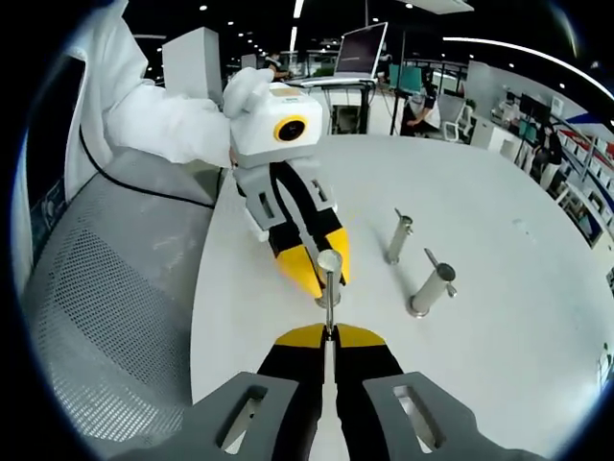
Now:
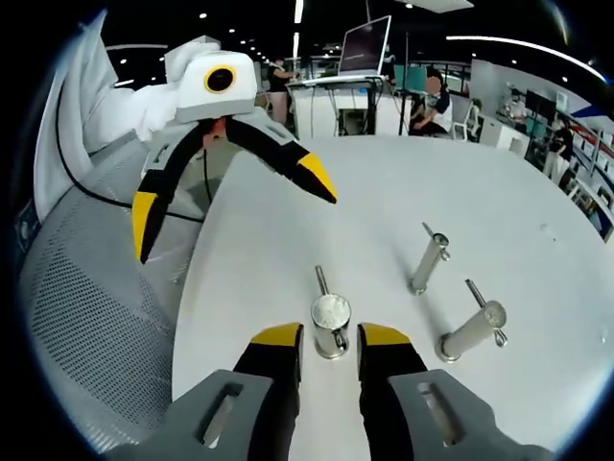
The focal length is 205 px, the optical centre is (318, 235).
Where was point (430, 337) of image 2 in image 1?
[402, 298]
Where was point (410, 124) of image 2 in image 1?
[402, 123]
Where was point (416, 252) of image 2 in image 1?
[390, 231]
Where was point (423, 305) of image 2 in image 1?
[396, 273]
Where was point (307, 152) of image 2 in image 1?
moved
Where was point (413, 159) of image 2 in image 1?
[397, 158]
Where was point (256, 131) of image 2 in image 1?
moved
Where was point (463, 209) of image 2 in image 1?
[438, 202]
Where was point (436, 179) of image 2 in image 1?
[417, 175]
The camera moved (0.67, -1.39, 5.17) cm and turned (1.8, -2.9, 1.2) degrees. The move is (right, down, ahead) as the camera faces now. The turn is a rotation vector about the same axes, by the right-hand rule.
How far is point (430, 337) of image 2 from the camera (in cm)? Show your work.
Same point in image 1: (402, 298)
Lens distortion: too large to triangulate
Estimated depth ~ 13.2 cm
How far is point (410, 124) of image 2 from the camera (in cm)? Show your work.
Same point in image 1: (402, 123)
Lens distortion: too large to triangulate
Estimated depth ~ 174.9 cm
